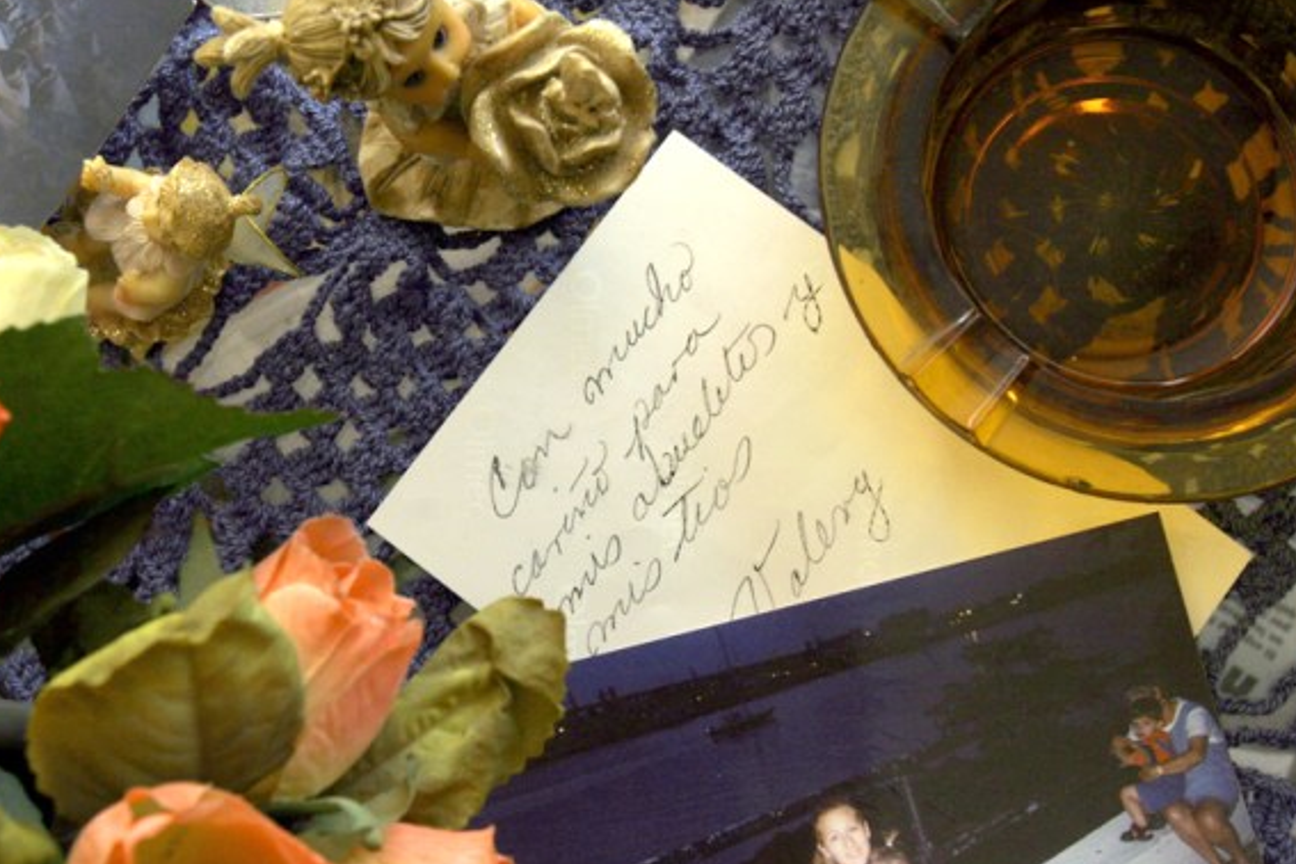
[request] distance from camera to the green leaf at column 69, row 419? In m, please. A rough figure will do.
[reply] About 0.31 metres
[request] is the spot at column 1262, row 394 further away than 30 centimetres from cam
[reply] Yes
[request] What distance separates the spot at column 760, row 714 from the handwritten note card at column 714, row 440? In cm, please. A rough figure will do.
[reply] About 5 centimetres
